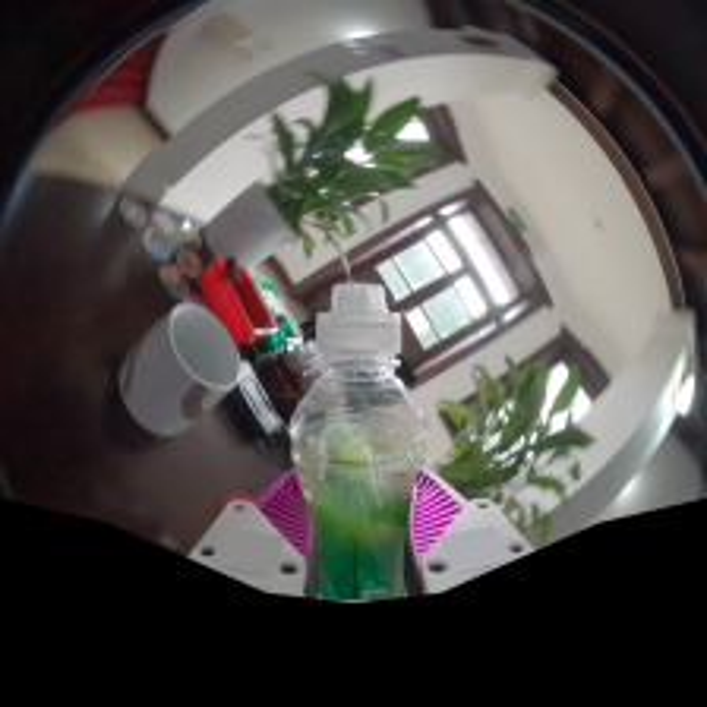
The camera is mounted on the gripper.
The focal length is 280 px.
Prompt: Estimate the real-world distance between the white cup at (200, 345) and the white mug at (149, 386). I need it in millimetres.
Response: 76mm.

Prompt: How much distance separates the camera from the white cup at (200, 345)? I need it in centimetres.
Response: 23.6cm.

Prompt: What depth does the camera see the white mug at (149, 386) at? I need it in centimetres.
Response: 16.8cm.

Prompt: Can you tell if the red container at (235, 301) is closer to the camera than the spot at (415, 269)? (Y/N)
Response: Y.

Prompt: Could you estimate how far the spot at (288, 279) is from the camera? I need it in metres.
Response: 3.241m.

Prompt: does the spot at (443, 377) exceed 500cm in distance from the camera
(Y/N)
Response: N.

